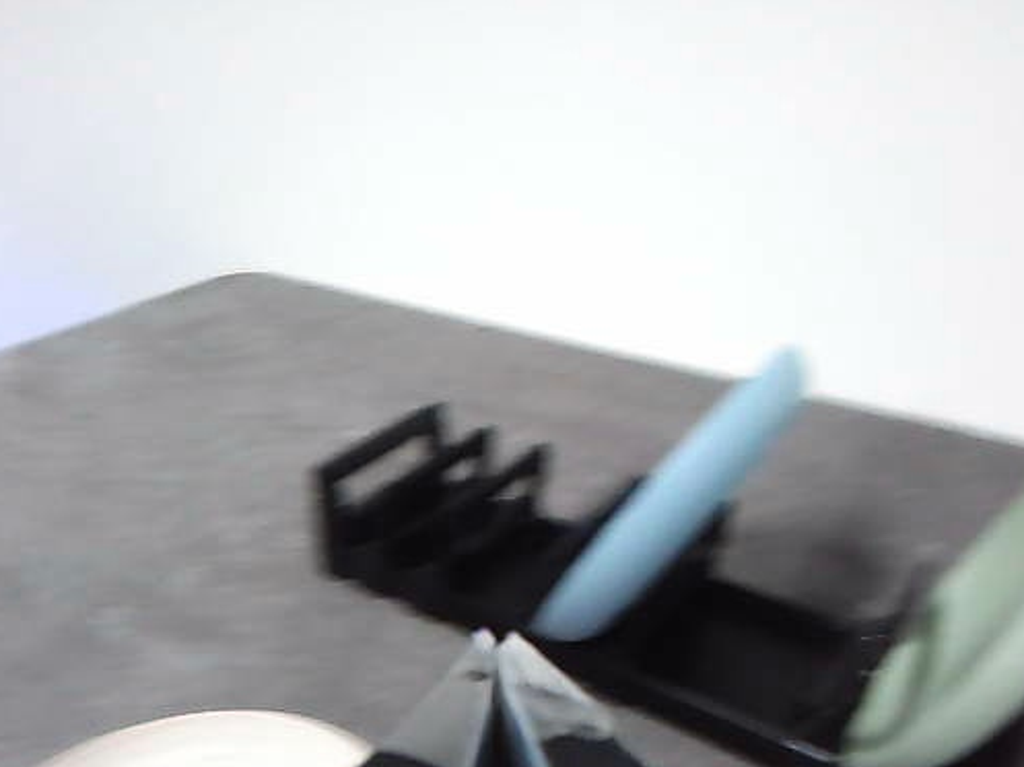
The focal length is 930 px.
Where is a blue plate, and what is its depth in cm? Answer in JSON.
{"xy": [668, 512], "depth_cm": 40.6}
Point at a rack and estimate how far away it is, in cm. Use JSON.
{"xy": [444, 520], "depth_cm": 53.2}
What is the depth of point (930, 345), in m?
0.744
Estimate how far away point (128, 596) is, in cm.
57.6
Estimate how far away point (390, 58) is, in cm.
89.4
